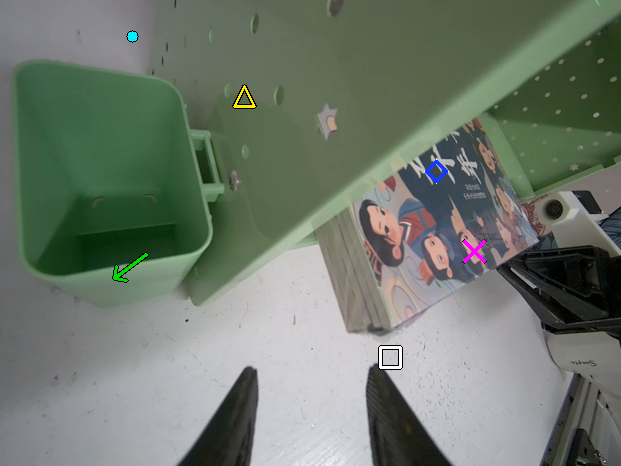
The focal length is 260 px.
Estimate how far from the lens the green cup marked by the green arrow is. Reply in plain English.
0.106 m or so.
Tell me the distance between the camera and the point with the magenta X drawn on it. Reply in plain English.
The depth is 0.161 m.
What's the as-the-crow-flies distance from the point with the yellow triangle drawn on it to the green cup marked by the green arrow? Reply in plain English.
0.086 m or so.
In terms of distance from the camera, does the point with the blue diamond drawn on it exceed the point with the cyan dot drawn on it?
No
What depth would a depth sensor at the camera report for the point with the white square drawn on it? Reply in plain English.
Around 0.294 m.
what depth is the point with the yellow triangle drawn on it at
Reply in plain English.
The depth is 0.105 m.
